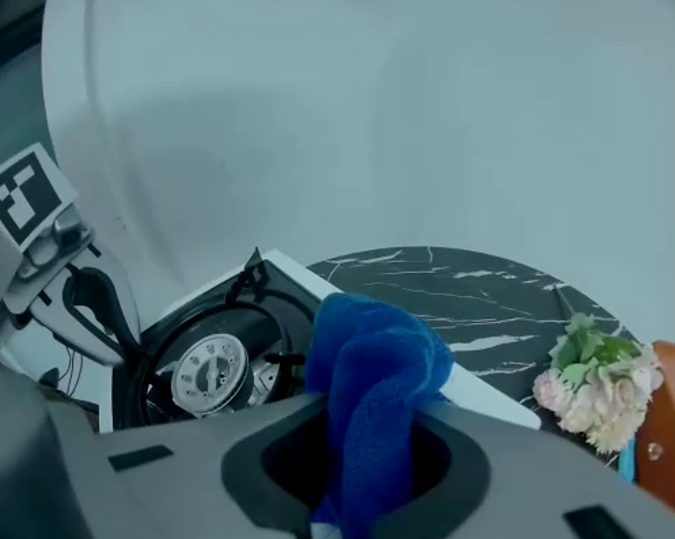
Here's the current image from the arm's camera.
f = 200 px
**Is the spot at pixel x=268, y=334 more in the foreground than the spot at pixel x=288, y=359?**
no

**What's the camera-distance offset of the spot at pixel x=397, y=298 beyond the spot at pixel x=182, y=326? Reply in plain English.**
The front-to-back separation from the spot at pixel x=182, y=326 back to the spot at pixel x=397, y=298 is 0.115 m.

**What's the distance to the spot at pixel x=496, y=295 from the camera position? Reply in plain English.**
The camera sees the spot at pixel x=496, y=295 at a depth of 0.268 m.

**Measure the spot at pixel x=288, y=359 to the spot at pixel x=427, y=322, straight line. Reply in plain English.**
The distance separating the spot at pixel x=288, y=359 and the spot at pixel x=427, y=322 is roughly 0.194 m.

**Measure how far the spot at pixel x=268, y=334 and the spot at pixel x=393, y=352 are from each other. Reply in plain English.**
The real-world distance between the spot at pixel x=268, y=334 and the spot at pixel x=393, y=352 is approximately 0.119 m.

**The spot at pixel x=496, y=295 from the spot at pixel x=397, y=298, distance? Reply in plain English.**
From the spot at pixel x=496, y=295 to the spot at pixel x=397, y=298 it is 0.165 m.

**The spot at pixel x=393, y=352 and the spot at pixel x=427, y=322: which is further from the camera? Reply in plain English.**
From the camera's viewpoint, the farther of the spot at pixel x=393, y=352 and the spot at pixel x=427, y=322 is the spot at pixel x=427, y=322.

